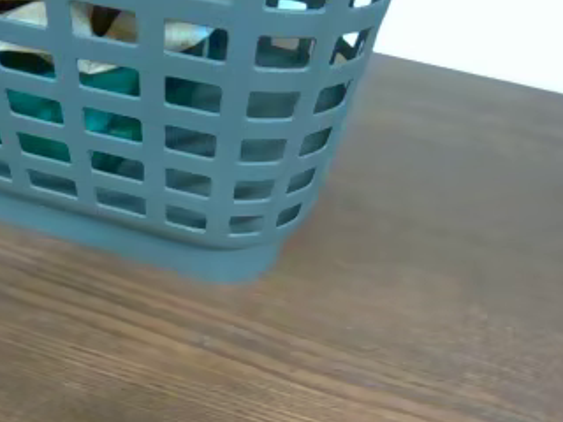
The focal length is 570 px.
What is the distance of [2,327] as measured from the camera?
27.0cm

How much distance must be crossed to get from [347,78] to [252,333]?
0.14 meters

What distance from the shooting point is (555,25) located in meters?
0.57

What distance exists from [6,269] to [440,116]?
14.76 inches

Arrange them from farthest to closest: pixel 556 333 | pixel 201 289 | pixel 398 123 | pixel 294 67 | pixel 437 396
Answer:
pixel 398 123 > pixel 556 333 > pixel 201 289 > pixel 437 396 > pixel 294 67

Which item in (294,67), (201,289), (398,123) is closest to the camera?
(294,67)

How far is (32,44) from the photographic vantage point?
22.1 cm

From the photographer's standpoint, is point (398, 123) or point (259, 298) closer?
point (259, 298)

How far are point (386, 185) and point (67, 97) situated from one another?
249mm

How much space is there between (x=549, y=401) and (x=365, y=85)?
331mm

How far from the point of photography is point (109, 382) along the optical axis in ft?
0.84

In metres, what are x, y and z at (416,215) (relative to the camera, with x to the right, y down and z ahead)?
(0.090, 0.004, 0.398)

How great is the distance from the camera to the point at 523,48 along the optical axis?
1.923ft

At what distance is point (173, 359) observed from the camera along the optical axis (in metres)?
0.27

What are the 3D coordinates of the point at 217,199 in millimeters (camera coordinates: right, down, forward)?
(-30, -5, 261)

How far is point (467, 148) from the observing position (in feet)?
1.57

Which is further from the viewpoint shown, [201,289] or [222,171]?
[201,289]

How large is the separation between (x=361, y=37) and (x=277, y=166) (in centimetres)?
6.2

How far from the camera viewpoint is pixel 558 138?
0.52 meters

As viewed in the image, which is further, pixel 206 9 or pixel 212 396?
pixel 212 396

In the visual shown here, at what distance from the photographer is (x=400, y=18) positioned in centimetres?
59.1

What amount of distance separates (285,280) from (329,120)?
0.11 meters

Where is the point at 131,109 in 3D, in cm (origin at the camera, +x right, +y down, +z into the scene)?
(-6.2, -4.1, 23.3)
